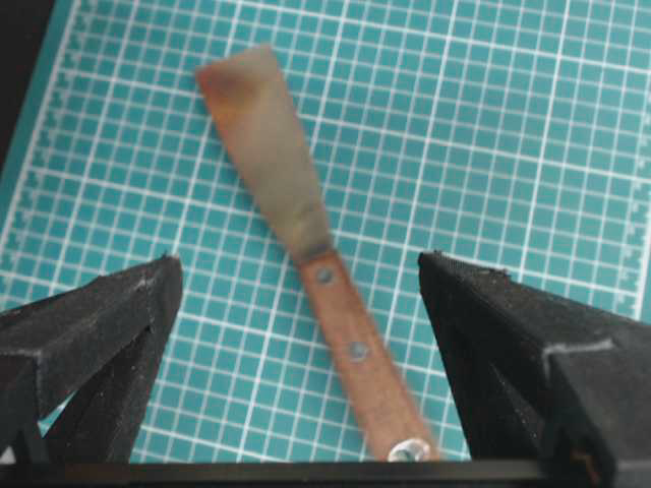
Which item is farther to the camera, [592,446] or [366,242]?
[366,242]

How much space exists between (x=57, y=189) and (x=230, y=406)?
12.8 cm

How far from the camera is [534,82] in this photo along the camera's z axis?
29.5 centimetres

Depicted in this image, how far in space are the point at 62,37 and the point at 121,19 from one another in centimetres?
3.0

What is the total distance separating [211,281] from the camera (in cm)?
28.7

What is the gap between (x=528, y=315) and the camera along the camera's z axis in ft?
0.322

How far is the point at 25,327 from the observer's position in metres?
0.092

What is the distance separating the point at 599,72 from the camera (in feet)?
0.965

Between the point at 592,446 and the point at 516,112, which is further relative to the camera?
the point at 516,112

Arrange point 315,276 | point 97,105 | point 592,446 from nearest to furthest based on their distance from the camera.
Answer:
point 592,446 → point 315,276 → point 97,105

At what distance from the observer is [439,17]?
0.305 meters

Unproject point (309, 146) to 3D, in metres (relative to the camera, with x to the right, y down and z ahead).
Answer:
(-0.002, -0.043, 0.296)

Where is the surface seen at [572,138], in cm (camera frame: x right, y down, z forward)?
(11.6, -4.5, 28.9)

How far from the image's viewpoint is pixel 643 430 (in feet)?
0.223

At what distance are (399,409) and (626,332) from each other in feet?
0.552

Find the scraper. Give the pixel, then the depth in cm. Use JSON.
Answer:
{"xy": [305, 254], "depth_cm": 27.5}

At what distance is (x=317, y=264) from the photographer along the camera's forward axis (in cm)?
27.1

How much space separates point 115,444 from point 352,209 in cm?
18.3
